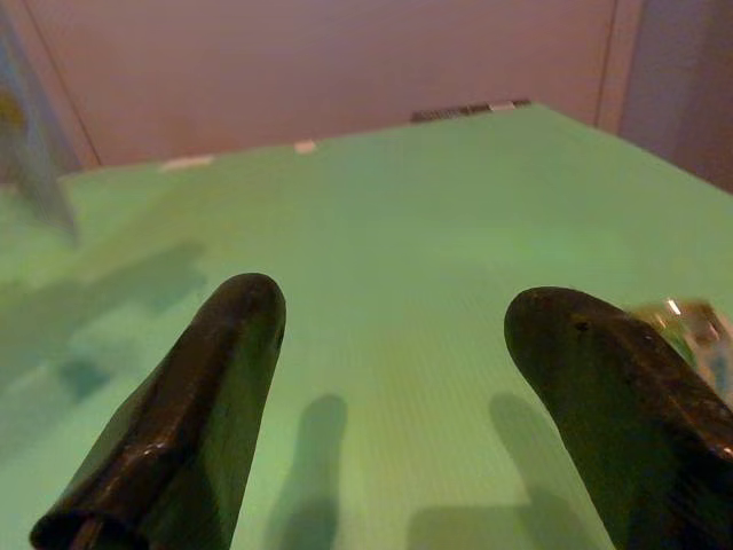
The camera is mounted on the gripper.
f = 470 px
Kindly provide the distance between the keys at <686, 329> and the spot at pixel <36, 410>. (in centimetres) 22.7 centimetres
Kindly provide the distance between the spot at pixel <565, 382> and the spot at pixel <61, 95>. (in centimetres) 94.6 centimetres
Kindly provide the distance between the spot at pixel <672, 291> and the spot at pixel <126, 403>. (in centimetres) 20.0 centimetres
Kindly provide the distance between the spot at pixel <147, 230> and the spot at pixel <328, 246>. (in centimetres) 13.4 centimetres
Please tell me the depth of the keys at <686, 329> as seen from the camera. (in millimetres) 150 millimetres
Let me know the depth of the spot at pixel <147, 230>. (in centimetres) 30.6 centimetres
